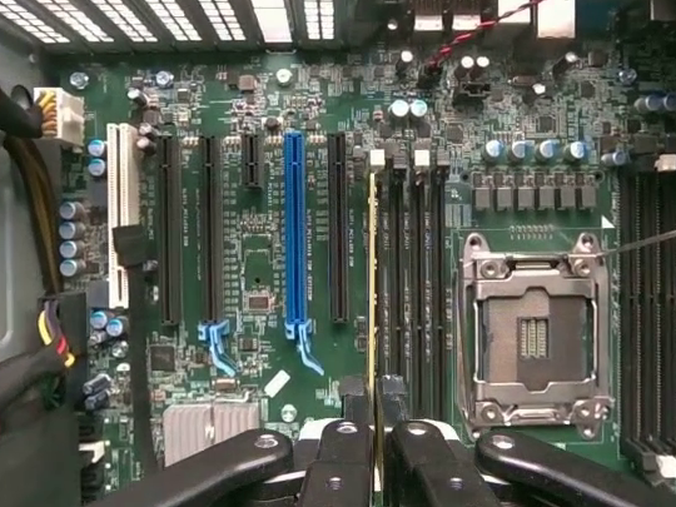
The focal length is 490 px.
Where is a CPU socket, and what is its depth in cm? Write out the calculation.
Pixel: (535, 312)
Opposite edges: (535, 253), (535, 425)
Apparent span = 425 - 253 = 172 px
Actual span: about 8.3 cm
Distance from the camera = focal length * actual span / apparent span = 490 * 8.3 / 172 = 23.6 cm
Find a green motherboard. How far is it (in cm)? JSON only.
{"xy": [503, 160], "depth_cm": 24.1}
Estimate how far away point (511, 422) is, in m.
0.237
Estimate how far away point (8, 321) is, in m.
0.210
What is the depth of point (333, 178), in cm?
23.2
